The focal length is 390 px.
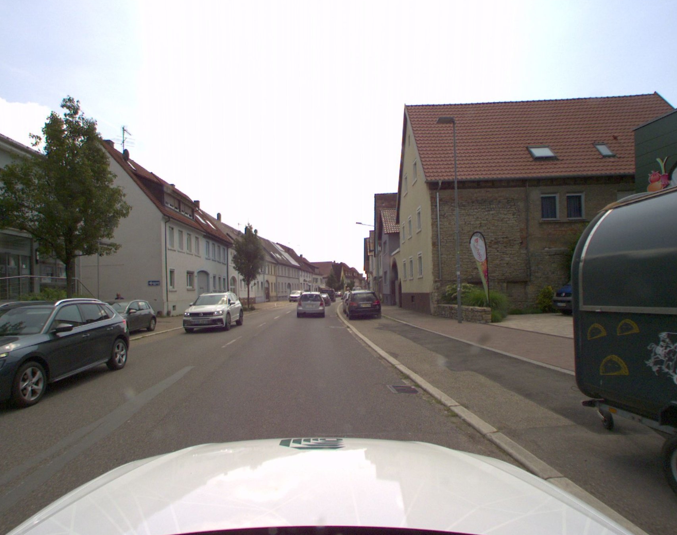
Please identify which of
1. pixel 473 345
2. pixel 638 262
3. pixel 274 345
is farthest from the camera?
pixel 274 345

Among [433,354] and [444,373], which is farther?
[433,354]

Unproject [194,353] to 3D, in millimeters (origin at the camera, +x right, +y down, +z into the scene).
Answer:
(-3787, 2192, 9606)

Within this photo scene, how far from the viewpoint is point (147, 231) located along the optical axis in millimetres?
24528

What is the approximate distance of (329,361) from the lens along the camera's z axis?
28.1 ft

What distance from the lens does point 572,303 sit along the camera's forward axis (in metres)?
3.83

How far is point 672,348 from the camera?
2.92 m

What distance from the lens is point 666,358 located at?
2.94 m

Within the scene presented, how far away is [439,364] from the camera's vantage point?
315 inches

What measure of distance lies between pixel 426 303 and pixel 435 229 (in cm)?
396

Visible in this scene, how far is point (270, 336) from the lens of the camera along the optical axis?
1323 cm

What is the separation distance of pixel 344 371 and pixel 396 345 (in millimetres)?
3575

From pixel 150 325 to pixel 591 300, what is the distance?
54.8 ft

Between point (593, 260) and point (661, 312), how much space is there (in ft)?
2.59

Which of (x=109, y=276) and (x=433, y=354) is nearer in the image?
(x=433, y=354)

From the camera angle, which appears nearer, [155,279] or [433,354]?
[433,354]

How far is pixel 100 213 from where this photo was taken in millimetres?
11610

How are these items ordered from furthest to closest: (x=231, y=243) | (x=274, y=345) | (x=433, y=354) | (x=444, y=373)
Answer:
(x=231, y=243) > (x=274, y=345) > (x=433, y=354) > (x=444, y=373)

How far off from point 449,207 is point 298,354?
14.5 m

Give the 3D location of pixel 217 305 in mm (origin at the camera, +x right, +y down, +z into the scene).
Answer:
(-5307, 1636, 16250)

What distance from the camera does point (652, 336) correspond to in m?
3.04

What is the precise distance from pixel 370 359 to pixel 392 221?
1128 inches

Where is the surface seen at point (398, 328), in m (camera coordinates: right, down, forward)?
(2.26, 2.38, 15.35)
